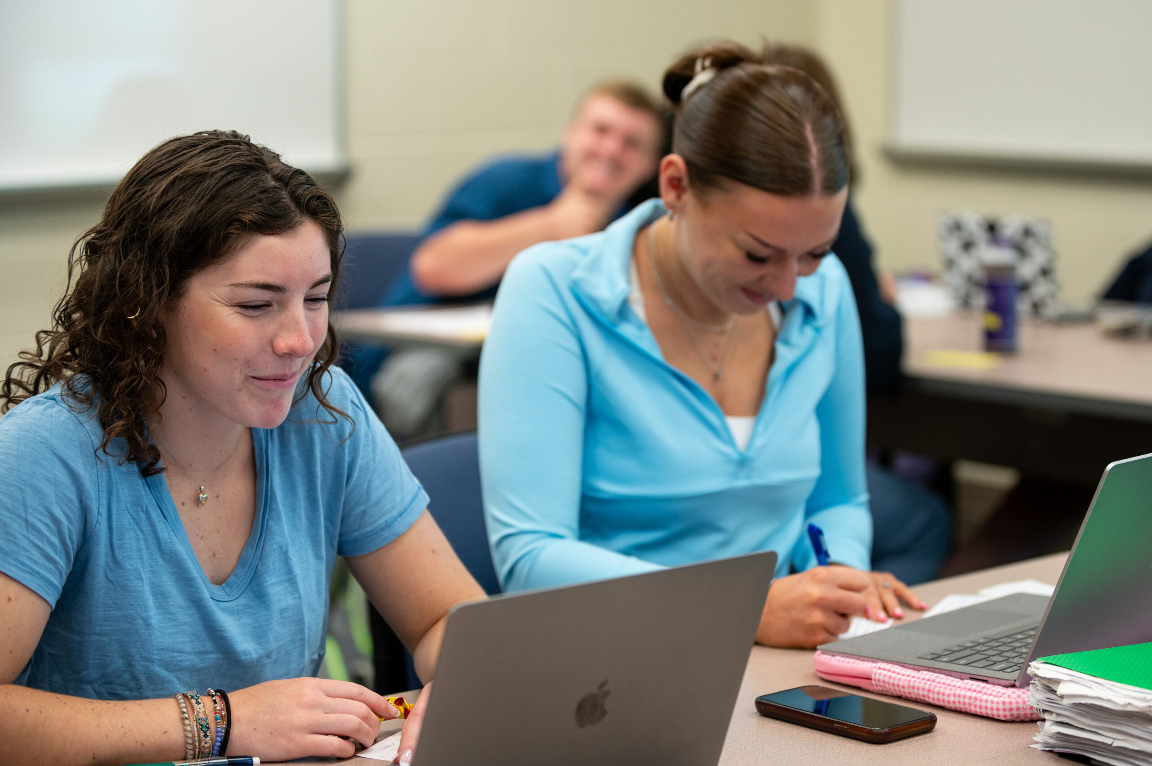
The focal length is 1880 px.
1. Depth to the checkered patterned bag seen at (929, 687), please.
1.58 meters, roughly.
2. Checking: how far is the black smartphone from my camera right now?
1.53 meters or so.
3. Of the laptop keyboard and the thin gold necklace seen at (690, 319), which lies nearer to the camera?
Closer: the laptop keyboard
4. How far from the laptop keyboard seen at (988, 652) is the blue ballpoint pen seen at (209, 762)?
Around 0.67 meters, point to point.
